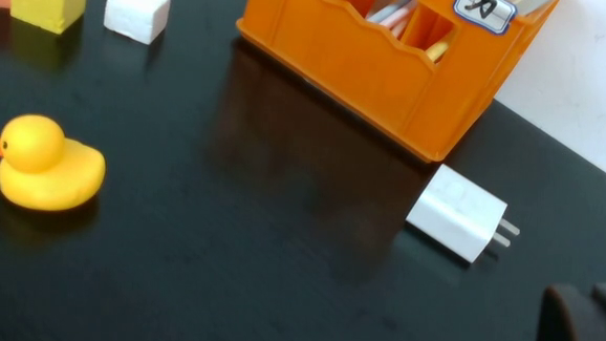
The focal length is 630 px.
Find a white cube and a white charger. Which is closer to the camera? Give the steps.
White cube: pixel (138, 7), depth ≈ 44.9 cm
White charger: pixel (455, 210), depth ≈ 40.3 cm
Comparison: 40.3 < 44.9
Answer: white charger
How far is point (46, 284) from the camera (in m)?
0.297
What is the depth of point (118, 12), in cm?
44.9
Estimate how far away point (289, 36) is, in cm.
48.1
